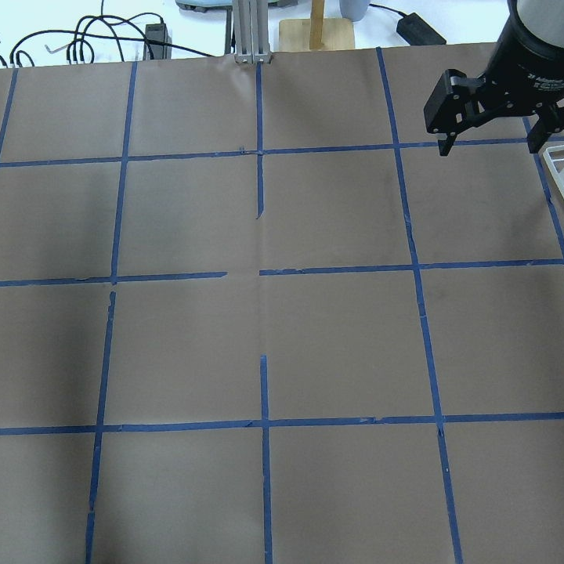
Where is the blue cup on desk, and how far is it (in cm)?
(354, 10), 117.9 cm
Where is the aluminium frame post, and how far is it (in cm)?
(251, 41), 101.8 cm
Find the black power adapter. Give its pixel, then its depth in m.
(411, 27), 1.160 m
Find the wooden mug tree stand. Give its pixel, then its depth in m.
(316, 33), 1.149 m
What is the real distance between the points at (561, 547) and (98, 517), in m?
0.607
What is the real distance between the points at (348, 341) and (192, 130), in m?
0.483
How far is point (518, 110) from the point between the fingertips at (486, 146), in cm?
7.4
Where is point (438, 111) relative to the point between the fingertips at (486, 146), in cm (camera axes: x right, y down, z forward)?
-7.5, -1.4, -7.0
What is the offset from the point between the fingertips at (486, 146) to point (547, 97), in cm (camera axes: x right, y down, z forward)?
-0.5, -0.8, -12.7
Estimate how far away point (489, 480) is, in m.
0.740
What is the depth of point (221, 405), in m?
0.800
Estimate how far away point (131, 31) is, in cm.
122.0
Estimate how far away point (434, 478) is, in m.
0.743
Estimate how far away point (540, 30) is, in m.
0.395
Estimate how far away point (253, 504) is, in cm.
74.1
